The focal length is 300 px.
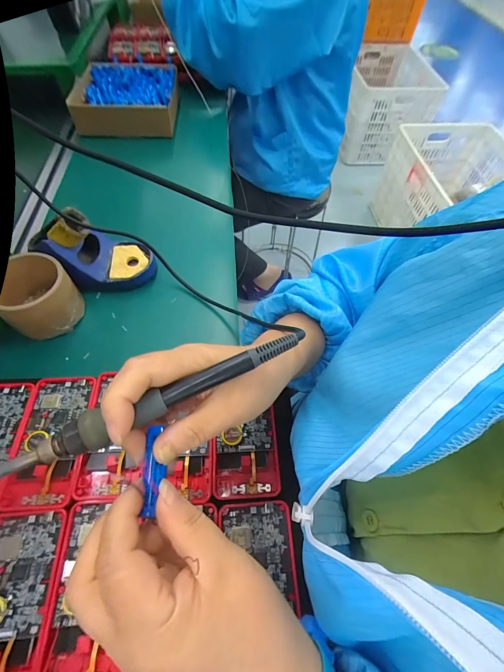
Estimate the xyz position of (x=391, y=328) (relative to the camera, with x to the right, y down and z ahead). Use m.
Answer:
(0.099, -0.005, 0.216)

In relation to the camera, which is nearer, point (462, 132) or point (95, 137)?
point (95, 137)

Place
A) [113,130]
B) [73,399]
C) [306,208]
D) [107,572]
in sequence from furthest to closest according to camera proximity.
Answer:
1. [306,208]
2. [113,130]
3. [73,399]
4. [107,572]

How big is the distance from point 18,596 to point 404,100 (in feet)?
7.577

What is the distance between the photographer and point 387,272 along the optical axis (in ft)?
0.935

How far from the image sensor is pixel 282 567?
0.250 meters

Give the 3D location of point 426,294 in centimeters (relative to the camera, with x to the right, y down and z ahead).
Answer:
(11.7, -2.8, 20.3)

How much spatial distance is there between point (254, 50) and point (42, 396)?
726 mm

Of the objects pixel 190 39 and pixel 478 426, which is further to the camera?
pixel 190 39

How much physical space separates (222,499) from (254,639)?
136mm

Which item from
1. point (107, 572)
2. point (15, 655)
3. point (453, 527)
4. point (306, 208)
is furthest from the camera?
point (306, 208)

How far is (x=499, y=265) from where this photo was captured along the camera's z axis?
0.179m

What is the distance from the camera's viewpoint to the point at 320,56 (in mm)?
655

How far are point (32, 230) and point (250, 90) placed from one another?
0.578 meters

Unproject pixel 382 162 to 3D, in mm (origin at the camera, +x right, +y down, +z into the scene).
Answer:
(822, -1096, 1918)

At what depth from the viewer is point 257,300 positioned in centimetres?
131.6

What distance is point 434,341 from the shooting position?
0.647 ft

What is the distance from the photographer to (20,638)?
0.224 metres

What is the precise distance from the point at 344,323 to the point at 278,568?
211 mm

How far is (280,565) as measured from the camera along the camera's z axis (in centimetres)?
25.1

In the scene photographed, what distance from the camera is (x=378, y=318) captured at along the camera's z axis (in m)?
0.224

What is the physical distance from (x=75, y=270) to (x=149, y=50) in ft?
2.276

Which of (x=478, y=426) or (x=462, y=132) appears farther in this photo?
(x=462, y=132)
